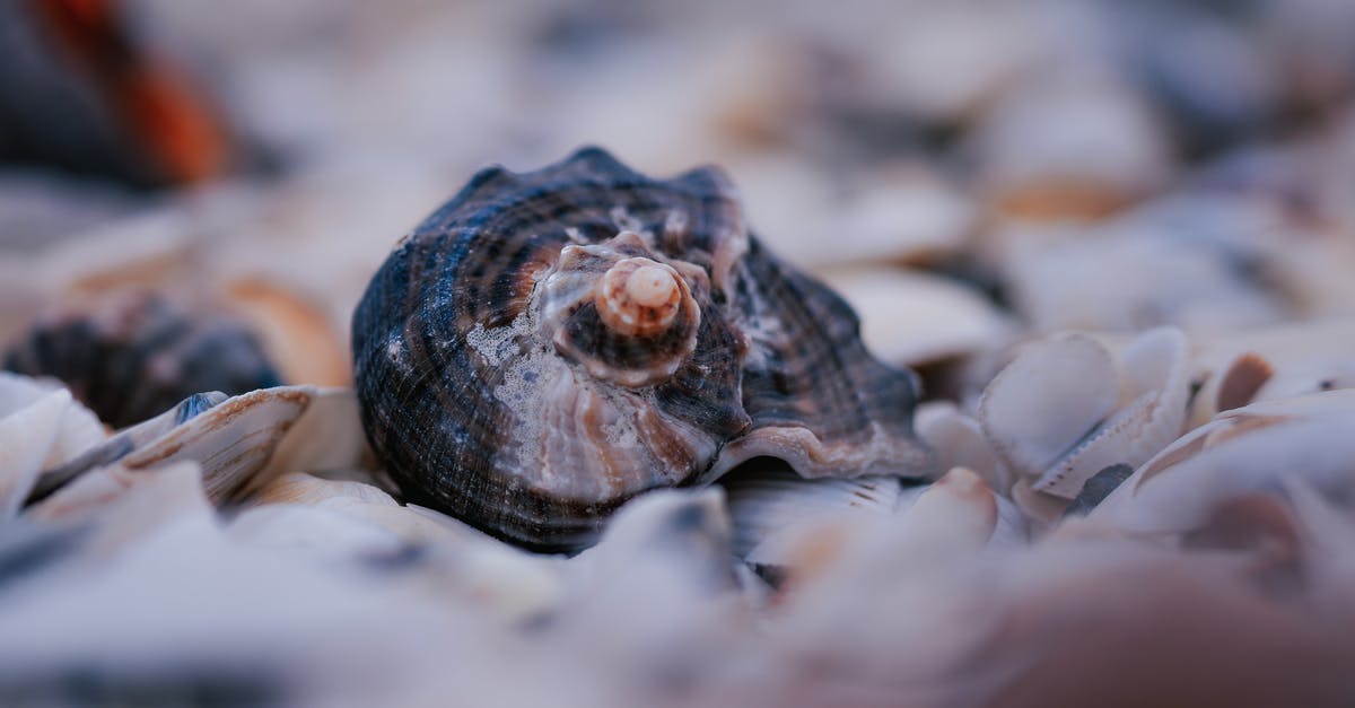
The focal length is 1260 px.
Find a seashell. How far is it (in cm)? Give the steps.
Position in the image: (609, 351)
Edge pixels: (357, 339), (909, 376)
Size in pixels = sqrt((909 - 357)^2 + (376 - 339)^2) = 553 px
True size: about 5.3 cm
Depth = focal length * true size / size in pixels = 1260 * 5.3 / 553 = 12.1 cm
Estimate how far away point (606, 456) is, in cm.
11.7
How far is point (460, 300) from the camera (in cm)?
12.0
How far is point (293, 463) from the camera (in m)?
0.133
